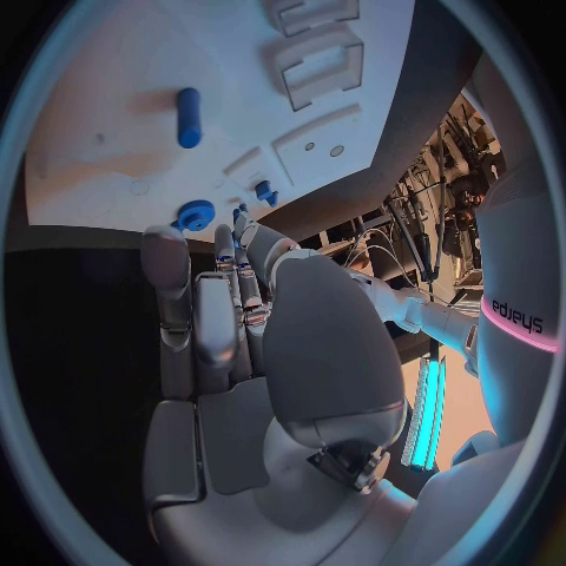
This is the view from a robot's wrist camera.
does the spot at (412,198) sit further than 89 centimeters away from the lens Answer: Nope.
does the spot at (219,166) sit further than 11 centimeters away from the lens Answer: Yep.
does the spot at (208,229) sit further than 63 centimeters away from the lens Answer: Nope.
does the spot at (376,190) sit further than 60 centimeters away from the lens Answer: Nope.
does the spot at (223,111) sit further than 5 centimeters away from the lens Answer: Yep.
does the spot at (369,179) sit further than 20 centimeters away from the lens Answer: Yep.
